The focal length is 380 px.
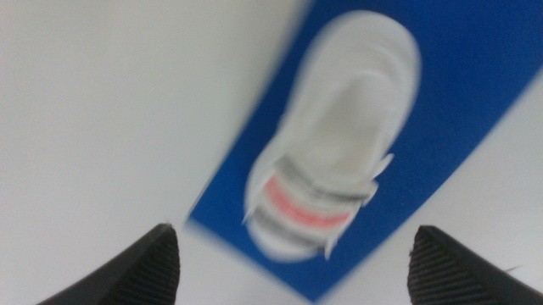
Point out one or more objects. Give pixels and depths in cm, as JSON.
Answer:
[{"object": "mat", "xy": [484, 69], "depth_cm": 16.7}, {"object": "blurred shoe", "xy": [340, 135], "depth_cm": 18.6}]

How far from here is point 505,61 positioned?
0.164 metres

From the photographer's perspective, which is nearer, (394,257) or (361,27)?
(361,27)

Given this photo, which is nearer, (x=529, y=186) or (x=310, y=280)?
(x=529, y=186)

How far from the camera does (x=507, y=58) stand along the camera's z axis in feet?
0.537

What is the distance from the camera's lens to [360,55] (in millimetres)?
173

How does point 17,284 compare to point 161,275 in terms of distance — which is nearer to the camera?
point 161,275

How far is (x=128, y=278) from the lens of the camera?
85 mm

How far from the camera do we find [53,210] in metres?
0.231

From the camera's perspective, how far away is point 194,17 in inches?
6.96

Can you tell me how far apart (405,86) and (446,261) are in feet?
0.331

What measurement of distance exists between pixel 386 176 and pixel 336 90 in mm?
52

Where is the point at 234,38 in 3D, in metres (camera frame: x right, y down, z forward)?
(-0.014, -0.054, 0.178)

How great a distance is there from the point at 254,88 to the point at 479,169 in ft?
0.379

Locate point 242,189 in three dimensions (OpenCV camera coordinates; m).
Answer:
(-0.013, 0.019, 0.207)

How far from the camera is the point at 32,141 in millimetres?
215

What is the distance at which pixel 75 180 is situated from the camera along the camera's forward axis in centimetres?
22.0

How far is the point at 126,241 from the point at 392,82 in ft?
0.572
